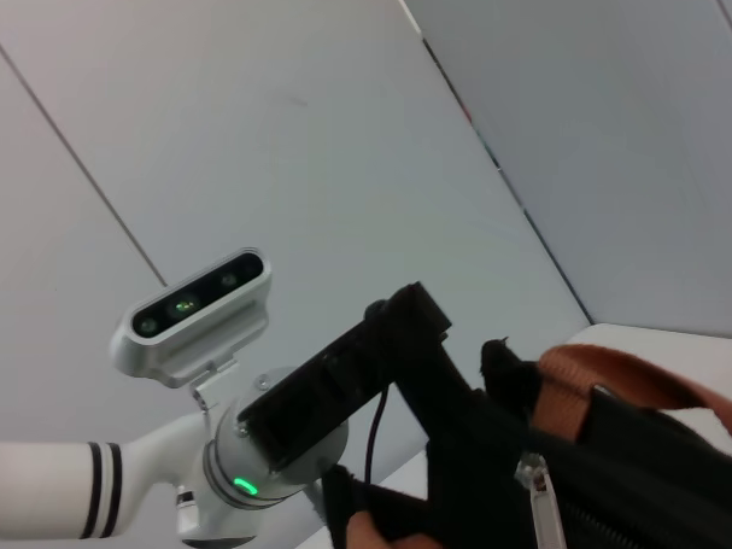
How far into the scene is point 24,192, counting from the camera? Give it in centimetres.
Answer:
82.0 cm
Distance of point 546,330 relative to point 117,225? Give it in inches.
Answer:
22.3 in
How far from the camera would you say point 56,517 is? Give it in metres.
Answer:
0.475 m
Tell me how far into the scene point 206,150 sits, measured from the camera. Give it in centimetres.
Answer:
86.7 cm
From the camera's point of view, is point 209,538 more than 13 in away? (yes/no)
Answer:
Yes
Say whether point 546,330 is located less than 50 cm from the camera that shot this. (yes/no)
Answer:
No
